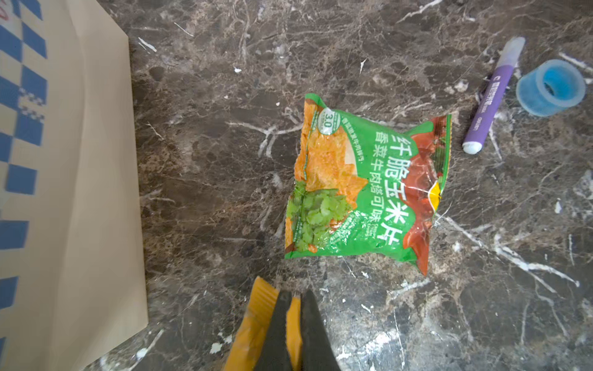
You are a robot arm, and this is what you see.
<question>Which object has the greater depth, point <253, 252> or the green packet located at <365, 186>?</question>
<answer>Point <253, 252>.</answer>
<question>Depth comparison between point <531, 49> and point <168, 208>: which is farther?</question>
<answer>Point <531, 49>.</answer>
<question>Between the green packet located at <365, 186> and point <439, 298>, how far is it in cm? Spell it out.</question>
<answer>Thirteen centimetres.</answer>
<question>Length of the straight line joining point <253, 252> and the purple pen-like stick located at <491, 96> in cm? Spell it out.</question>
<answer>Twenty-eight centimetres.</answer>
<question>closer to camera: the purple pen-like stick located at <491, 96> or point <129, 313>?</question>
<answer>Point <129, 313>.</answer>
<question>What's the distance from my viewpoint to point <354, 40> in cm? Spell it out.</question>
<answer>Twenty-three centimetres.</answer>
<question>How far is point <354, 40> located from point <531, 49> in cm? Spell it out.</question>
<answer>Twenty centimetres.</answer>
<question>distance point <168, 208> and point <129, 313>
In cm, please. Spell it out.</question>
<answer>Eight centimetres.</answer>
